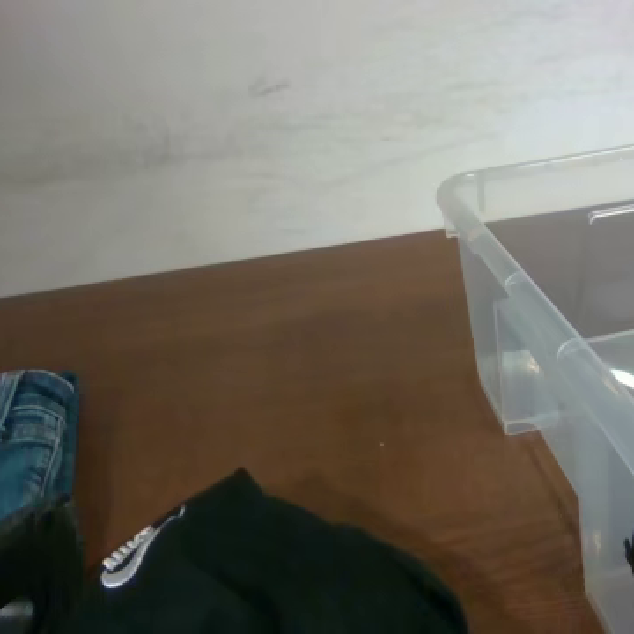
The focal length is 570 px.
If the robot shifts sideways to the camera's left, does it go away from or toward the white logo? Answer: toward
Would rotating the camera to the left push the white logo further from the centre of view? Answer: no
